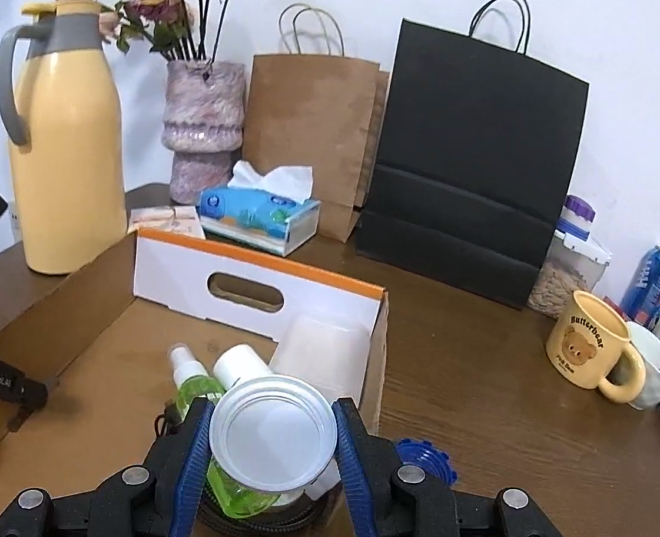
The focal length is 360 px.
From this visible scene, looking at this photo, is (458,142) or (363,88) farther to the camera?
(363,88)

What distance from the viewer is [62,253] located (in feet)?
1.033

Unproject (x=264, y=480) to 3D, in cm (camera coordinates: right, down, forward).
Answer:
(-1.8, 6.2, 9.2)

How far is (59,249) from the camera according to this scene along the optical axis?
0.311 m

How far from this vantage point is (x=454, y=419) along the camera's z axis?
0.860 feet

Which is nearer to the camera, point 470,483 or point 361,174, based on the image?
point 470,483

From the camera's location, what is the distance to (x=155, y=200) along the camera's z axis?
0.553 metres

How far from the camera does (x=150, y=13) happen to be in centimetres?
34.6

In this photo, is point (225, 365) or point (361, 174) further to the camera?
point (361, 174)

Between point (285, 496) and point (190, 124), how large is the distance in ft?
1.610

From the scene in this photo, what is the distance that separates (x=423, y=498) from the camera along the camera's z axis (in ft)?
0.215

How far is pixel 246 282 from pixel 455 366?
0.209 metres

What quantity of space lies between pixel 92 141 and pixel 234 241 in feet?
0.731

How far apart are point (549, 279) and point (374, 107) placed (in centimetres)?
33.3

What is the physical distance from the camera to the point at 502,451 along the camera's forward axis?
0.786ft

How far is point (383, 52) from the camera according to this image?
0.475 meters

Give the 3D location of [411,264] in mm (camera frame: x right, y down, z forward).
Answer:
(110, -7, 477)

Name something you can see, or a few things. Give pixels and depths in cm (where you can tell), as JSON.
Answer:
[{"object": "open cardboard box", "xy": [54, 425], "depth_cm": 17.3}, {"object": "yellow thermos jug", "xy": [66, 148], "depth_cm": 27.4}, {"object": "tissue pack", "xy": [257, 216], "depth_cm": 43.2}, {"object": "larger translucent white container", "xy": [322, 351], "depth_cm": 24.2}, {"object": "bear mug", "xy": [590, 348]}]
